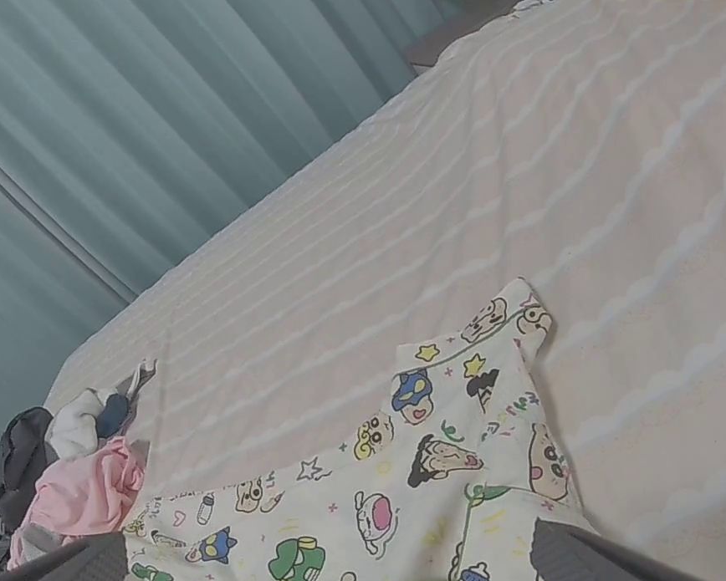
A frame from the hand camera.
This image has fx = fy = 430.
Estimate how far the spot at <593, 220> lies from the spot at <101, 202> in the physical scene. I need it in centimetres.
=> 157.4 cm.
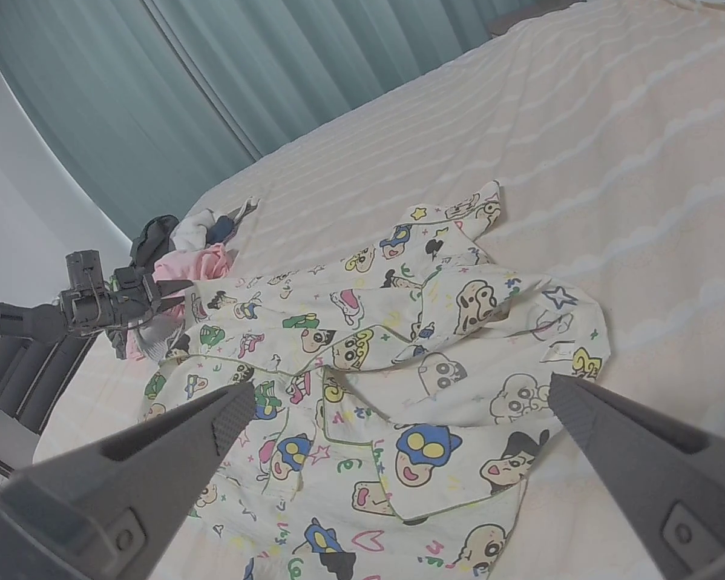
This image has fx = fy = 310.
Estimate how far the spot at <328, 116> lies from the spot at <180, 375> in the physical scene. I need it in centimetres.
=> 139.8 cm.
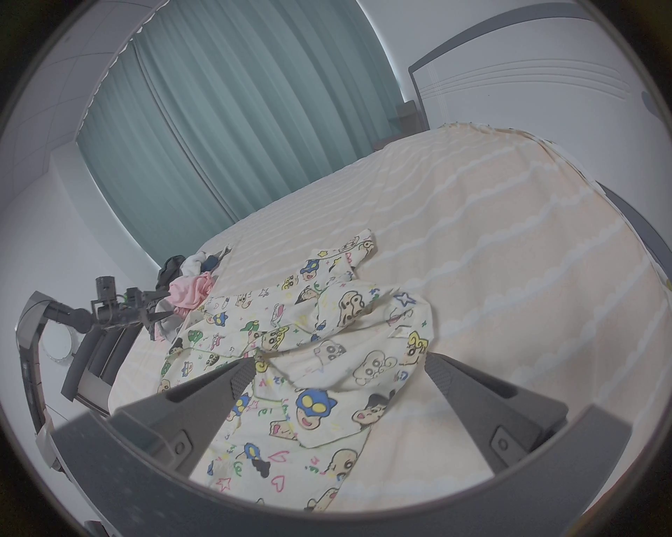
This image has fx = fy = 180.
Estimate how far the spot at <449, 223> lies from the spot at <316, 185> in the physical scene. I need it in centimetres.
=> 90.2 cm.
